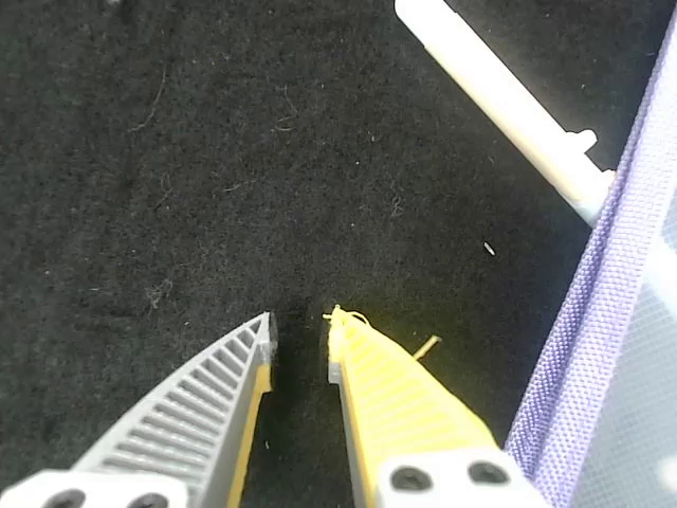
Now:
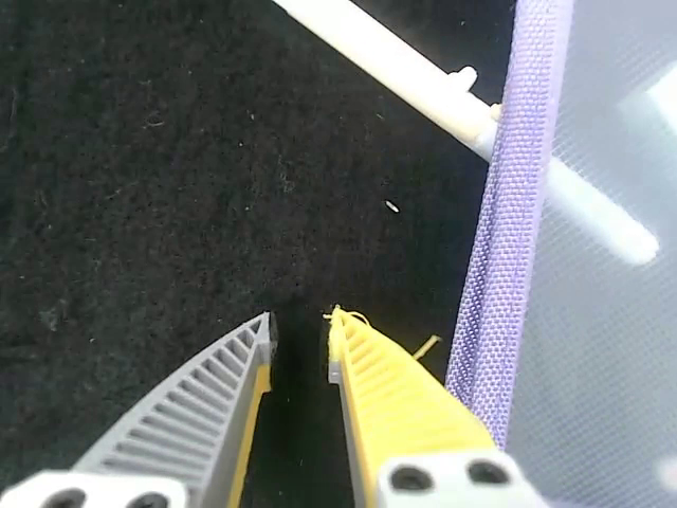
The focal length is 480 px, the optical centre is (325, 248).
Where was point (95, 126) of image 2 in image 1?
[227, 121]
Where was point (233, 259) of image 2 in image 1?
[330, 271]
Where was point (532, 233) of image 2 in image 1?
[633, 302]
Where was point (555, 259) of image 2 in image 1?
[634, 328]
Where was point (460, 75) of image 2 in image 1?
[579, 136]
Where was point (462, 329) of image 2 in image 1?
[541, 381]
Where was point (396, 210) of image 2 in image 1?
[492, 252]
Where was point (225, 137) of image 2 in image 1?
[344, 153]
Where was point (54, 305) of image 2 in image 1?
[159, 283]
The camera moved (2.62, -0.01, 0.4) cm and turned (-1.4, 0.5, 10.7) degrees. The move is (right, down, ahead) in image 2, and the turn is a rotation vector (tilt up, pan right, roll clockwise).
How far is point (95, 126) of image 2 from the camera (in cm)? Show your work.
Match in image 1: (227, 121)
Lens distortion: small
With the camera's turn undone = (227, 121) rotated by (1.4, -0.5, -10.7) degrees = (199, 129)
Disparity in x = 199 - 95 = 104 px
Pixels from centre = 199 - 325 = -126 px
Depth = (focal length × move right - pixels from centre × move ahead) / disparity = (480 × 2.62 - (-126) × 0.4) / 104 = (1257.6 - (-50.4)) / 104 = 1308 / 104 = 12.6 cm
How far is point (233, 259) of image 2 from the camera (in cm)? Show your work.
Match in image 1: (330, 271)
Lens distortion: small
With the camera's turn undone = (330, 271) rotated by (1.4, -0.5, -10.7) degrees = (329, 258)
Disparity in x = 329 - 233 = 96 px
Pixels from centre = 329 - 325 = 4 px
Depth = (focal length × move right - pixels from centre × move ahead) / disparity = (480 × 2.62 - 4 × 0.4) / 96 = (1257.6 - 1.6) / 96 = 1256 / 96 = 13.1 cm
